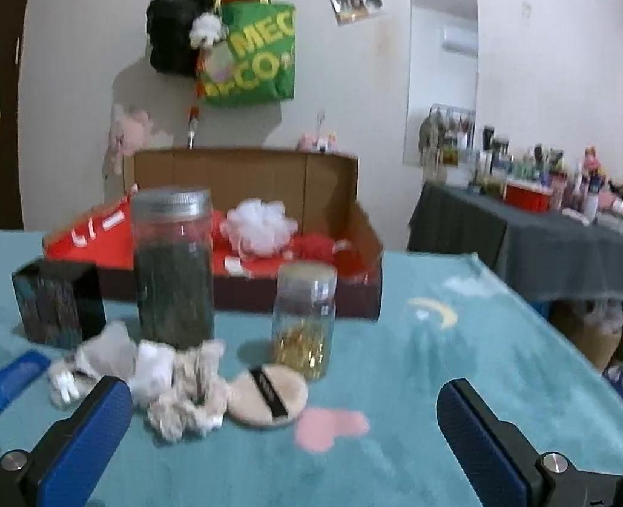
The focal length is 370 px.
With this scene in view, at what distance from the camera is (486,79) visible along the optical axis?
1295 mm

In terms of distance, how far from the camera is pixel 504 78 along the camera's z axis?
1290 millimetres

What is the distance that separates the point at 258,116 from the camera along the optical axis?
1.347 meters

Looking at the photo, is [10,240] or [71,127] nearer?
[10,240]

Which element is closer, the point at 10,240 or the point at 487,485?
the point at 487,485

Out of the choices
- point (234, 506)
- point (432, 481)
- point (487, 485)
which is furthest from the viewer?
point (432, 481)

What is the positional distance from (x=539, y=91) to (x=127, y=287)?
1.693m

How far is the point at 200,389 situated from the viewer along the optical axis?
213 mm

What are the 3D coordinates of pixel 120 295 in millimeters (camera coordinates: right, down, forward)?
(-192, 40, 341)

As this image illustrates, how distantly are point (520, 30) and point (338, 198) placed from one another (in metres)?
1.402

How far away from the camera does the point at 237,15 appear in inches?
41.39

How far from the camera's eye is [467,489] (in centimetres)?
16.3

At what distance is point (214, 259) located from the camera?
18.50 inches

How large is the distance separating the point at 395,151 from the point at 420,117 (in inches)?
6.76

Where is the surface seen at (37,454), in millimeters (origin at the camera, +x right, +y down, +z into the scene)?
(-59, 43, 56)

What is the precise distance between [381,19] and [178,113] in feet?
2.880

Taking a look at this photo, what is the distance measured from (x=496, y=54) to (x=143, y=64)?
56.65 inches

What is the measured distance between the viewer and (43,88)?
1257 millimetres

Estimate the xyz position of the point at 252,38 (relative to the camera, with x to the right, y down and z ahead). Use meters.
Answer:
(-0.181, -0.709, 1.075)

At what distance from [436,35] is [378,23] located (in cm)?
23.7

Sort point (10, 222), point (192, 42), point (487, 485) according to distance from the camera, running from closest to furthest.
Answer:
point (487, 485), point (192, 42), point (10, 222)

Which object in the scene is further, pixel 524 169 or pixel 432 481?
pixel 524 169

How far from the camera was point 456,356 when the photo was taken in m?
0.298
